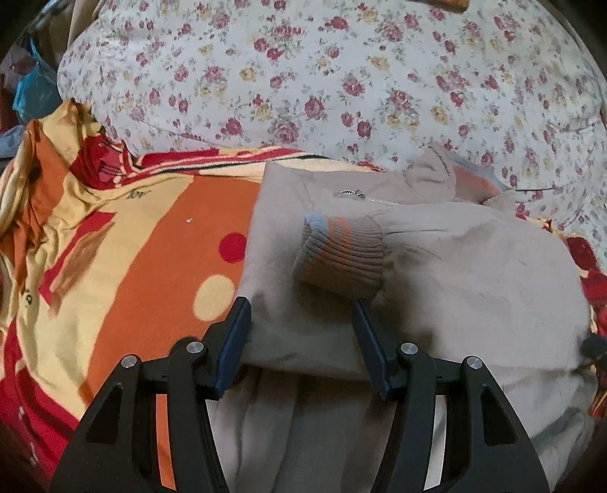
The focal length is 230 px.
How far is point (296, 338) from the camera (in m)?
0.12
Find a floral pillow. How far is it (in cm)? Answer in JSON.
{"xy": [322, 83], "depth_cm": 24.4}
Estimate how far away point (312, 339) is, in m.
0.12
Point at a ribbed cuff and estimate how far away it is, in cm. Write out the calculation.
Location: (341, 253)
Edges: (301, 244), (383, 263)
Apparent size = √((383 - 301)² + (263 - 244)²) = 84 px
Actual size ≈ 4.8 cm
Distance = focal length × actual size / apparent size = 230 × 4.8 / 84 = 13.1 cm
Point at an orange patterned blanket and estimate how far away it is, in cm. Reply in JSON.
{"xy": [152, 247], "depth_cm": 19.2}
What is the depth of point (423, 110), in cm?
23.7
